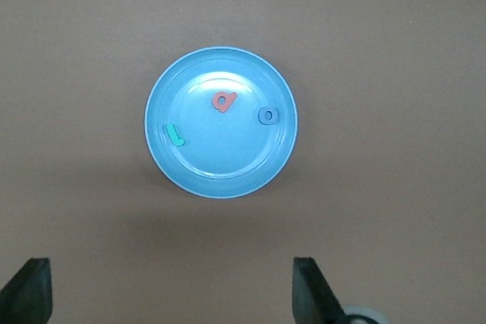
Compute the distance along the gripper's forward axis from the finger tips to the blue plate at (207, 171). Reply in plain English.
The approach-axis offset between the TCP and the blue plate at (207, 171) is 15.2 in.
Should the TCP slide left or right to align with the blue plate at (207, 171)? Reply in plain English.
Relative to my fingers, the blue plate at (207, 171) is on my right.
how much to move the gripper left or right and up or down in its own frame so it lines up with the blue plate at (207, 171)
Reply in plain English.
The sideways and vertical offset from the gripper's axis to the blue plate at (207, 171) is 0.8 in right and 2.0 in down.
